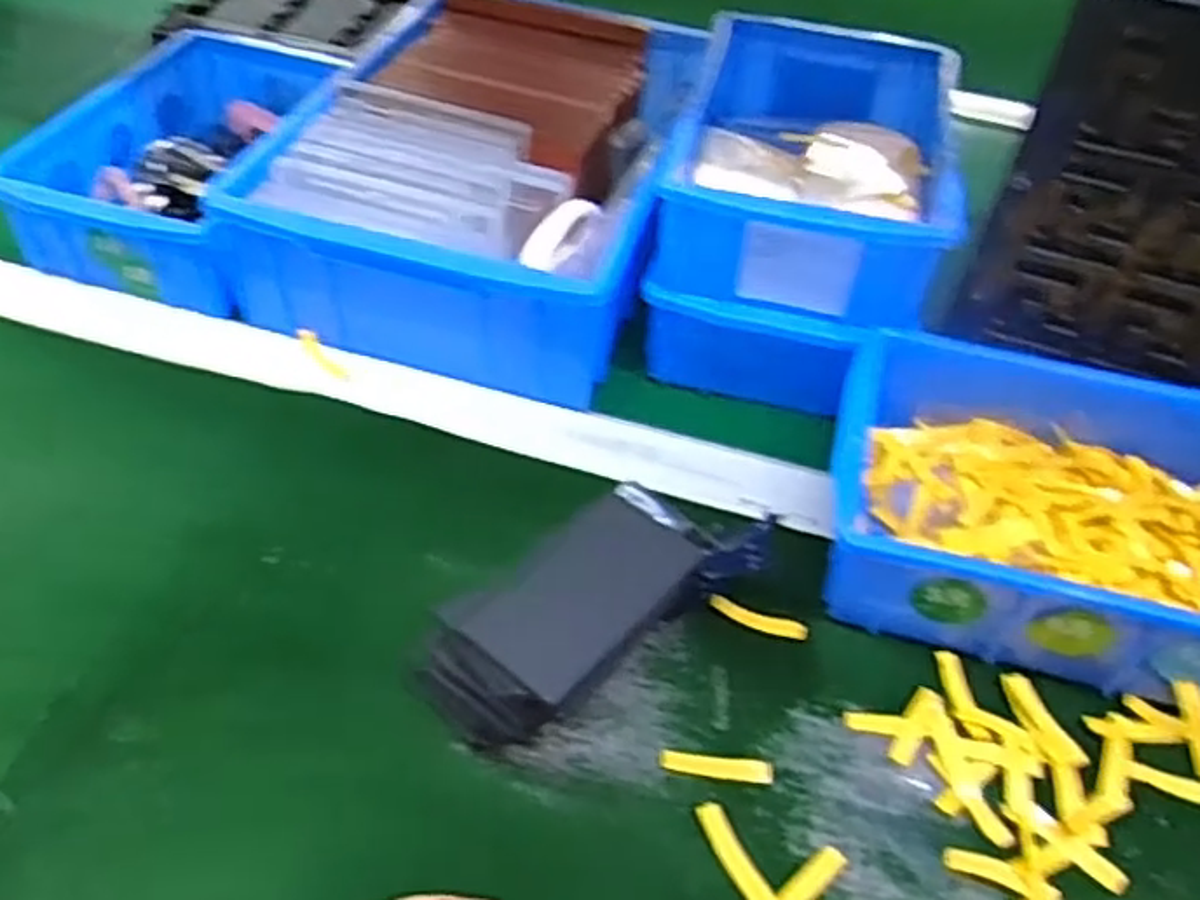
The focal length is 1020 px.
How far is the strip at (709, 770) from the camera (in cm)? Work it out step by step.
Opposite edges: (658, 761), (773, 773)
Actual size ≈ 4.3 cm
Size in the image = √((773 - 658)² + (773 - 761)²) = 116 px
Distance = focal length · actual size / size in the image = 1020 · 4.3 / 116 = 37.8 cm
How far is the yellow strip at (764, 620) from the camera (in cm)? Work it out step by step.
Opposite edges: (708, 603), (808, 637)
Actual size ≈ 4.4 cm
Size in the image = √((808 - 708)² + (637 - 603)²) = 106 px
Distance = focal length · actual size / size in the image = 1020 · 4.4 / 106 = 42.3 cm
